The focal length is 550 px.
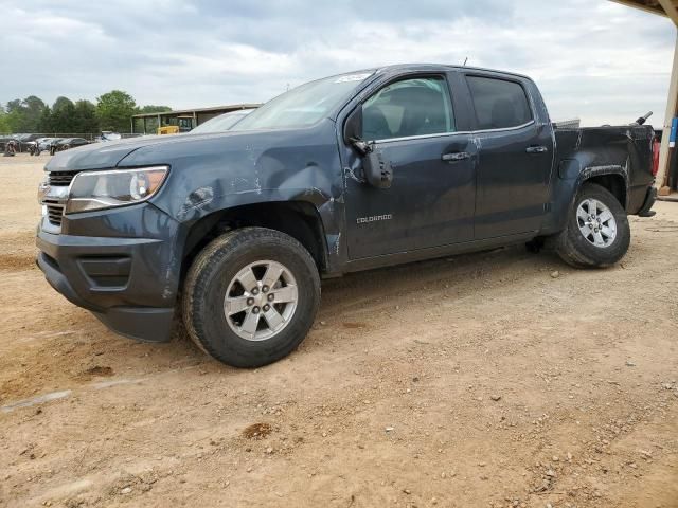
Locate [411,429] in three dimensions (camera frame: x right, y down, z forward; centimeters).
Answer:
(35, 85, 265)

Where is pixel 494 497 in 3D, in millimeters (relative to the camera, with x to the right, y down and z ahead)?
(612, 962, 2166)

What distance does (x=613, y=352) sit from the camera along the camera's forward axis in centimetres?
346

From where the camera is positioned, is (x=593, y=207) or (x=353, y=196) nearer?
(x=353, y=196)

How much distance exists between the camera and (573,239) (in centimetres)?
512

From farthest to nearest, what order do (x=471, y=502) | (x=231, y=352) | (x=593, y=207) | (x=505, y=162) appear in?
(x=593, y=207), (x=505, y=162), (x=231, y=352), (x=471, y=502)

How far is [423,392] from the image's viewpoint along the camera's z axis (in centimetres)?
300

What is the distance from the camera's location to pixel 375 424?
2.70 metres

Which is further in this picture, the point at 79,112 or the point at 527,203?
the point at 79,112

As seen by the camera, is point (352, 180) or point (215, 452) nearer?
point (215, 452)

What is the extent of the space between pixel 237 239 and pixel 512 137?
2.53 m

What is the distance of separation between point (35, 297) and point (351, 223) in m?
2.95

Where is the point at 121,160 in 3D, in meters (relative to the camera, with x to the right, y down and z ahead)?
(-1.19, -0.51, 3.00)

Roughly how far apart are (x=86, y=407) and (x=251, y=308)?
103 centimetres

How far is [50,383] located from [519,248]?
4856 mm

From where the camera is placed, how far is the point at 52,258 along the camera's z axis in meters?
3.28

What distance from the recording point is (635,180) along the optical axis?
5.61 m

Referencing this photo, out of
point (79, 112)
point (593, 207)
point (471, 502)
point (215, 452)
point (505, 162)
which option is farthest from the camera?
point (79, 112)

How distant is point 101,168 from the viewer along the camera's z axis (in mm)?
3023

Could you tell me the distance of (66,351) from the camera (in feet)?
11.9

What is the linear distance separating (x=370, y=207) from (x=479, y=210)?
1075mm

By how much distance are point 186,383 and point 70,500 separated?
1.03 metres

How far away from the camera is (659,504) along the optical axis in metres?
2.13
